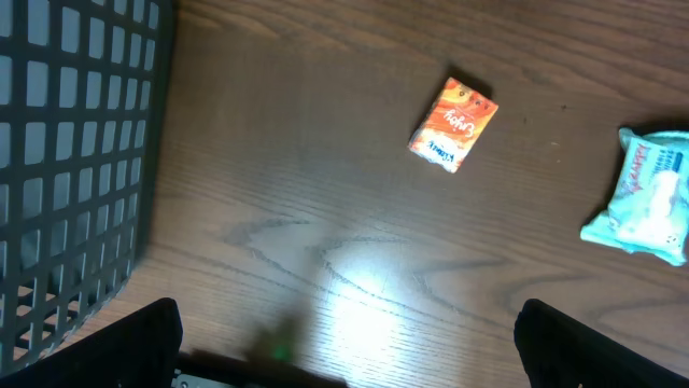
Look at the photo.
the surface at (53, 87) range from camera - 21.8 cm
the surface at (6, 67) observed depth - 18.6 cm
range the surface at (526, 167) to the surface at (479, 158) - 4.8 cm
